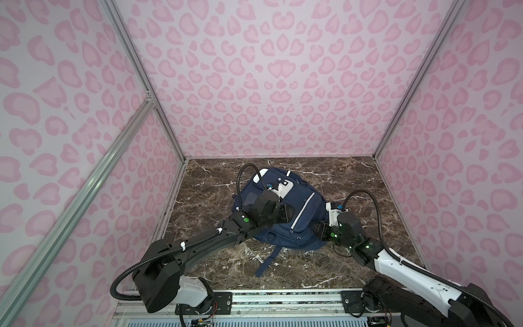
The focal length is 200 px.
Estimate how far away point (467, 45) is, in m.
0.699
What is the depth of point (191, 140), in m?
1.180
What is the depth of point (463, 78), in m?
0.715
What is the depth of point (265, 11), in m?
0.741
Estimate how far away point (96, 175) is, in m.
0.639
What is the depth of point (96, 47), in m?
0.670
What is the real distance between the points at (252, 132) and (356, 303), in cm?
90.6
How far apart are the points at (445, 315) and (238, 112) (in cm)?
101.9
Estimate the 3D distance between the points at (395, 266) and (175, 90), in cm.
107.6
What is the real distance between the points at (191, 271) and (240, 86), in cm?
82.9
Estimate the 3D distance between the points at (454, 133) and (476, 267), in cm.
47.5
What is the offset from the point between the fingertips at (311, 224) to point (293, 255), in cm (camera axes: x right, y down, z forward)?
-6.9, 13.9, 2.9
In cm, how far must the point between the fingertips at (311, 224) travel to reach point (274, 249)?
19.5
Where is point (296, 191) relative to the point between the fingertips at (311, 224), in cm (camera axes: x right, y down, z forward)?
-4.0, -12.2, 15.0
